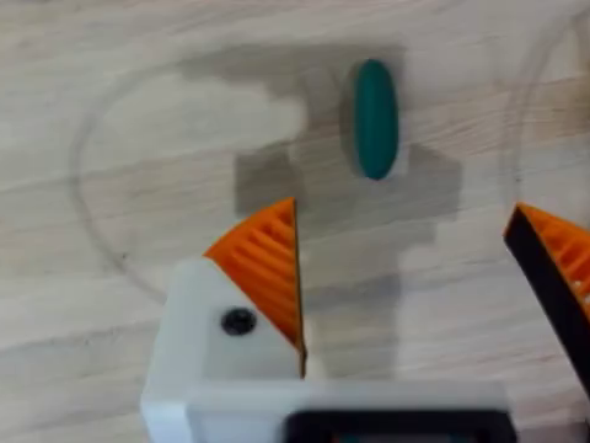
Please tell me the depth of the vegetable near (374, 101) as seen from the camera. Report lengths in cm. 34.3
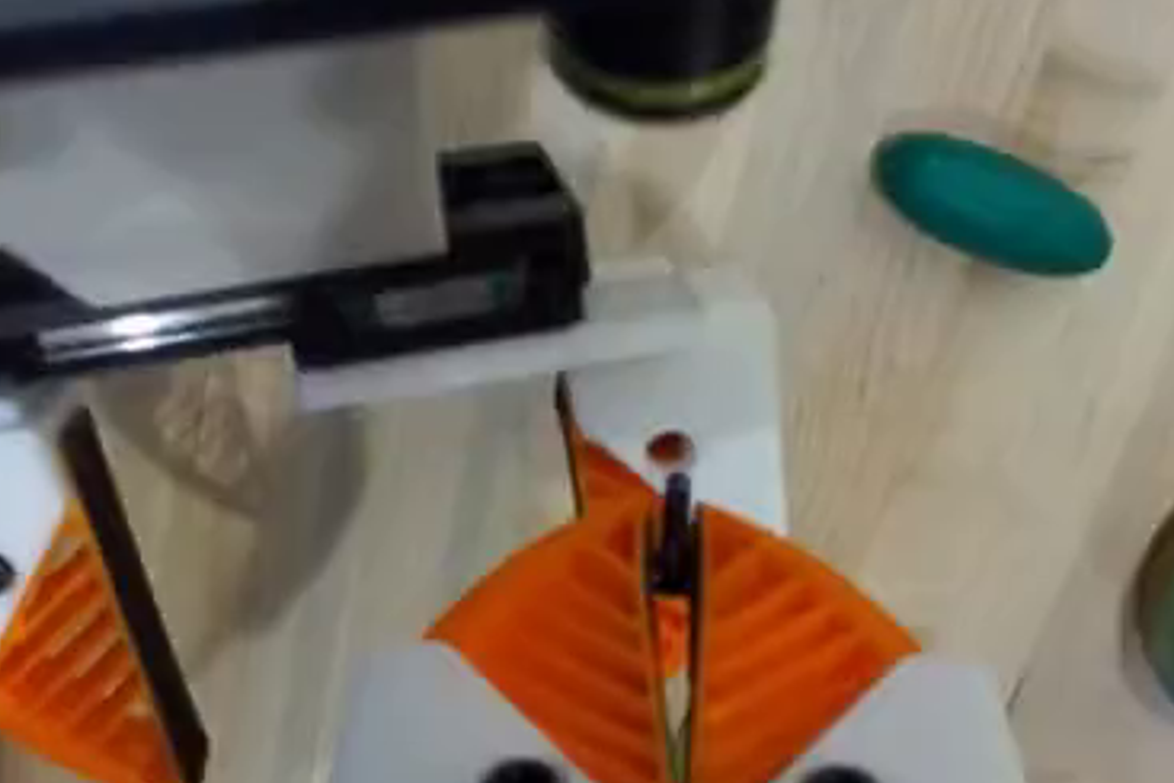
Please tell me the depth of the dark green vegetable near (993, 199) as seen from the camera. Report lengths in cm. 38.1
